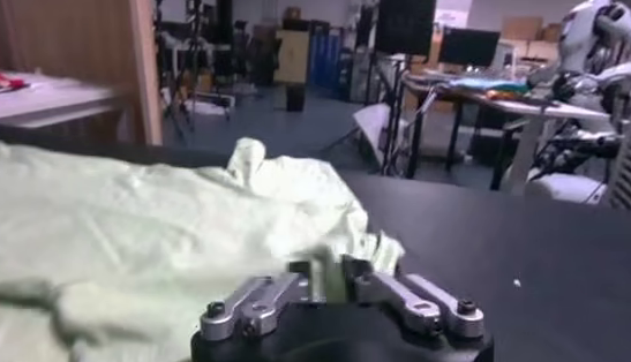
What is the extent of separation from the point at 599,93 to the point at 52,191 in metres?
2.559

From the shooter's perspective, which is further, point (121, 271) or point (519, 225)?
point (519, 225)

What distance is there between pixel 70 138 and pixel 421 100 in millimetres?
1786

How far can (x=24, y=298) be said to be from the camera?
0.790 feet

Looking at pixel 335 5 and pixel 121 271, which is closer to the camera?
pixel 121 271

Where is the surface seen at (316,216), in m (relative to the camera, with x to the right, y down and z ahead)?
(0.001, 0.034, 0.373)

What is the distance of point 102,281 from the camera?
261 mm

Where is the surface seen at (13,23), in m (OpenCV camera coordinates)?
(-1.069, -0.557, 1.311)

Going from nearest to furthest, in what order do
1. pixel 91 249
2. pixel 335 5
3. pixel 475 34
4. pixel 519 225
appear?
pixel 91 249
pixel 519 225
pixel 475 34
pixel 335 5

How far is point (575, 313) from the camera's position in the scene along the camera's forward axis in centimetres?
28.3

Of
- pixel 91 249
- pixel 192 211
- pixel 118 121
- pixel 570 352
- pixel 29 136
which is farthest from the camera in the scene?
pixel 118 121

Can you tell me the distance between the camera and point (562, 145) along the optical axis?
124.5 cm

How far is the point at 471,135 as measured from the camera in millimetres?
3826

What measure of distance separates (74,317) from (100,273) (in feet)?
0.189

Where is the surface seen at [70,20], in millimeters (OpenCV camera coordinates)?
(-875, -576, 1329)

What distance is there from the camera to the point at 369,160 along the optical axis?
3.310 metres

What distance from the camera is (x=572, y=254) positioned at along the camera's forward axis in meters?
0.365

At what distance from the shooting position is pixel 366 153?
3482mm

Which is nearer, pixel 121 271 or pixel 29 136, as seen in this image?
pixel 121 271

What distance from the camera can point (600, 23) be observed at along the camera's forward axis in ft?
6.772

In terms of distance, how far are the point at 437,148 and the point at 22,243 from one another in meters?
3.542

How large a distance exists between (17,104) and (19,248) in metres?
0.689

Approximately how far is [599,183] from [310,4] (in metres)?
6.227
